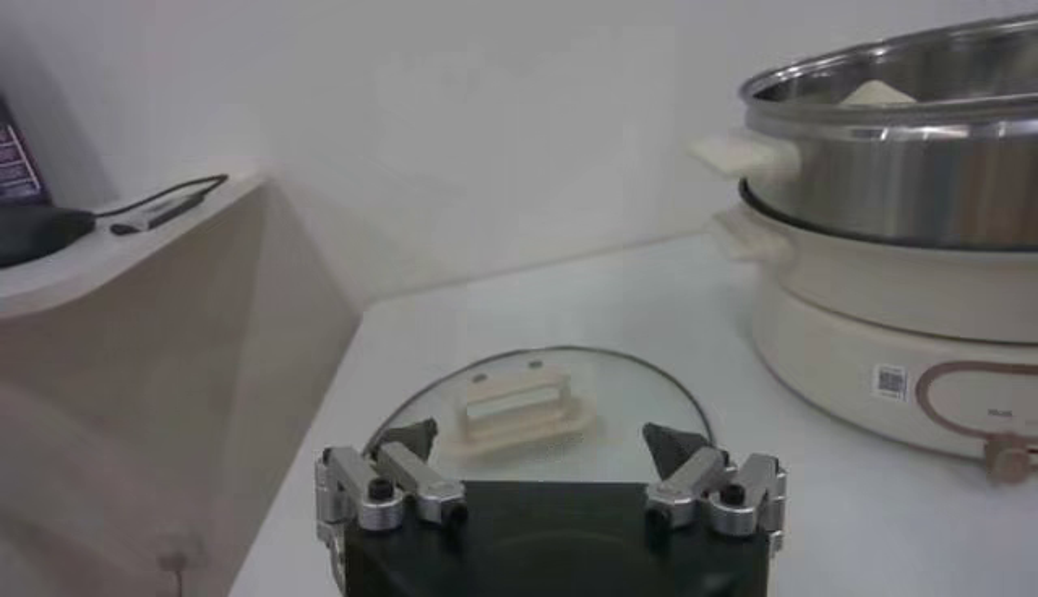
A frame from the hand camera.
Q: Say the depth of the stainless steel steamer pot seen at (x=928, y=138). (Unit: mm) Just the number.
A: 256
